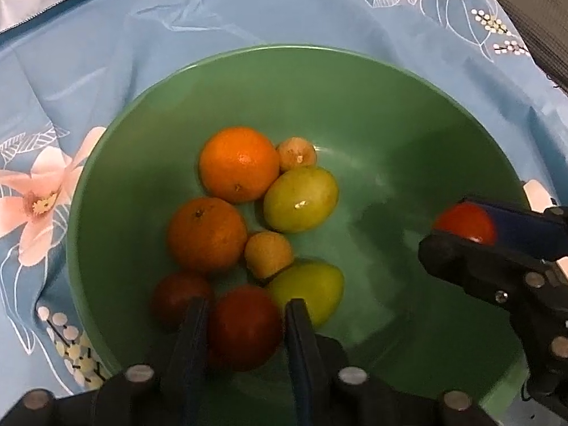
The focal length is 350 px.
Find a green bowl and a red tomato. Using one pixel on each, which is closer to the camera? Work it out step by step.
Green bowl: at (392, 106), depth: about 18.9 cm
Red tomato: at (244, 328), depth: about 10.4 cm
Depths: 10.4 < 18.9
Answer: red tomato
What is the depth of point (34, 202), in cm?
19.4
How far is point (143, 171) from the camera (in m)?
0.173
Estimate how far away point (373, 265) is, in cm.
19.3
